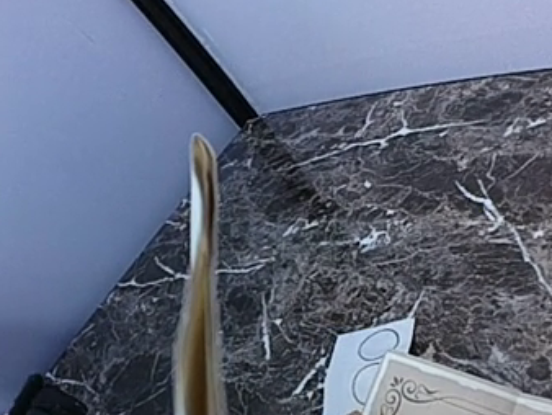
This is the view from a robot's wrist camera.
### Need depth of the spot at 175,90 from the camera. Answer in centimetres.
89.1 centimetres

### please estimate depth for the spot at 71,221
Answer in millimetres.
769 millimetres

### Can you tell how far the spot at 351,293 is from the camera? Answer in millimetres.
468 millimetres

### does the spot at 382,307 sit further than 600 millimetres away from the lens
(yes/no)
no

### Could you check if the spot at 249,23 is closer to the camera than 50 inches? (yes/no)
yes

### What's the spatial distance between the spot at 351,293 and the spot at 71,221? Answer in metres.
0.471 metres

